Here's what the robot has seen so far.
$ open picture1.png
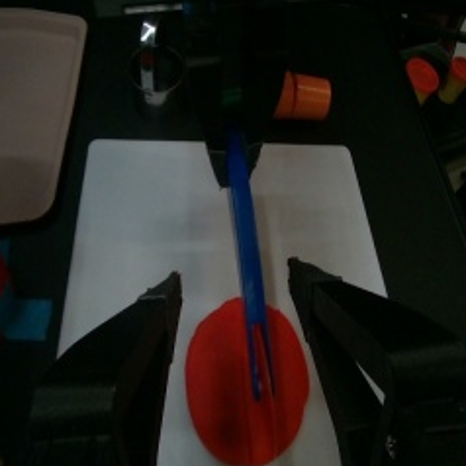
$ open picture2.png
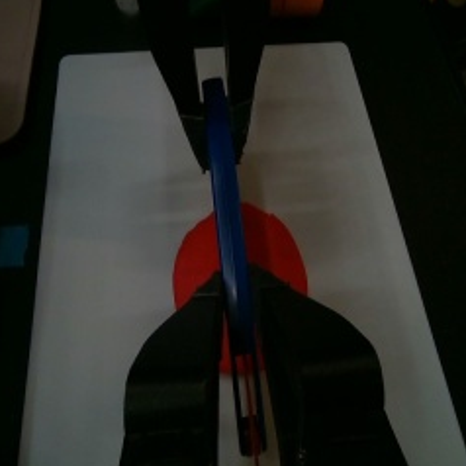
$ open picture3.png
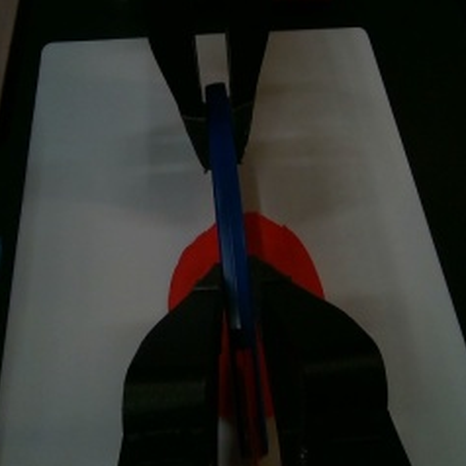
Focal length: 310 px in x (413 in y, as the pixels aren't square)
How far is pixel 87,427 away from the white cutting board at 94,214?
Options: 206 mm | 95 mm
95 mm
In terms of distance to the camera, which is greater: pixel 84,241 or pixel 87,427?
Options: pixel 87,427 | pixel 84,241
pixel 84,241
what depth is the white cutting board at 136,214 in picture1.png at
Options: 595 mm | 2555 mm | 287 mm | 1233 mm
287 mm
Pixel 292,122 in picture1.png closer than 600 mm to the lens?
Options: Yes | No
Yes
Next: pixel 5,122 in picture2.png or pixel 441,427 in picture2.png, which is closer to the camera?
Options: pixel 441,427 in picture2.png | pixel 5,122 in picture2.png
pixel 441,427 in picture2.png
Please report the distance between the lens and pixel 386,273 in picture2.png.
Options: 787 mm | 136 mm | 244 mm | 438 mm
244 mm
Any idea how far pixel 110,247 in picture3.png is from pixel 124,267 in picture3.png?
14 mm
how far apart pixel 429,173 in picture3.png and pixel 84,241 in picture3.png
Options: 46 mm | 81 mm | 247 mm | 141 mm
247 mm
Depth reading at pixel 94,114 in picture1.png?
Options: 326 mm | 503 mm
326 mm
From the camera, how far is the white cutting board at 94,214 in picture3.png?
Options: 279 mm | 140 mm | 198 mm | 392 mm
198 mm
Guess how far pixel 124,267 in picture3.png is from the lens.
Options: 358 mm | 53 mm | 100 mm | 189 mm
189 mm
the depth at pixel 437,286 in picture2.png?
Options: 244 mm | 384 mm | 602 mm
244 mm
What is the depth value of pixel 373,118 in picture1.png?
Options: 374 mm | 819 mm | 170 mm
374 mm
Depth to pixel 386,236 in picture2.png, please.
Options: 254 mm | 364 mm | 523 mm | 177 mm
254 mm
